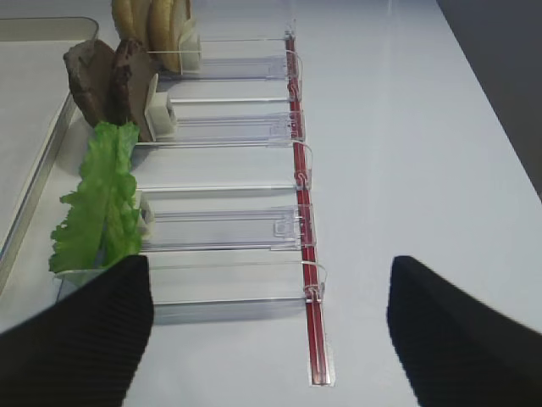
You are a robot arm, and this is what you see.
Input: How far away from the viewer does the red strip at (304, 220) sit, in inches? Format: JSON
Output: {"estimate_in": 13}
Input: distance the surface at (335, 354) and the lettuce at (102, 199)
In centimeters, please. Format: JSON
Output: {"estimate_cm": 18}
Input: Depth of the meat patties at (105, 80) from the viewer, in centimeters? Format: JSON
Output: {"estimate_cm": 34}
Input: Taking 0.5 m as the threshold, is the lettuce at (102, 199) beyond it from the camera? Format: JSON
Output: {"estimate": false}
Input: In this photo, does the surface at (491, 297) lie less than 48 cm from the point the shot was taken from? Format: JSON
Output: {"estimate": true}
